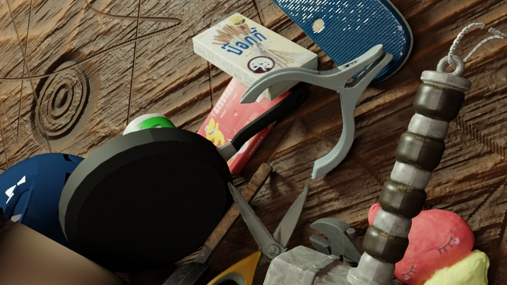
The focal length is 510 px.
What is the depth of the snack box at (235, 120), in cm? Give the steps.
Edge pixels: (287, 91), (234, 173)
True size ≈ 13.3 cm
Apparent size = √((287 − 234)² + (173 − 91)²) = 98 px
Depth = focal length × true size / apparent size = 510 × 13.3 / 98 = 69.2 cm
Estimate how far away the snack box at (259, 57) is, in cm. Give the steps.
Edge pixels: (204, 30), (297, 82)
True size ≈ 13.5 cm
Apparent size = √((297 − 204)² + (82 − 30)²) = 107 px
Depth = focal length × true size / apparent size = 510 × 13.5 / 107 = 64.3 cm
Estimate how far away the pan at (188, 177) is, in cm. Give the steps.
Edge pixels: (71, 248), (305, 89)
True size ≈ 35.6 cm
Apparent size = √((305 − 71)² + (248 − 89)²) = 283 px
Depth = focal length × true size / apparent size = 510 × 35.6 / 283 = 64.2 cm
